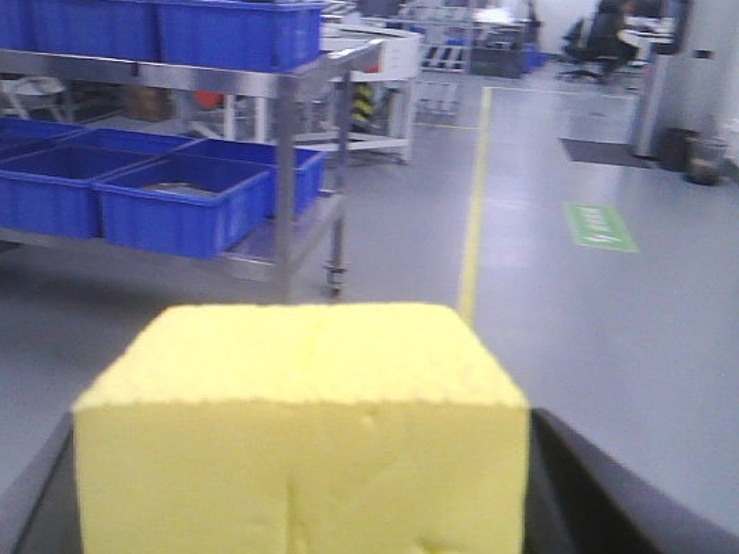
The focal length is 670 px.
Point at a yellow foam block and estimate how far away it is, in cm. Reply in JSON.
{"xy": [301, 459], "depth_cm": 7.7}
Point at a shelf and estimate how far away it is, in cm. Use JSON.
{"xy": [285, 174], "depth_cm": 167.7}
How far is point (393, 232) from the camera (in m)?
3.13
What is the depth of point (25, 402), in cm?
181.7
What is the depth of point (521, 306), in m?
2.43
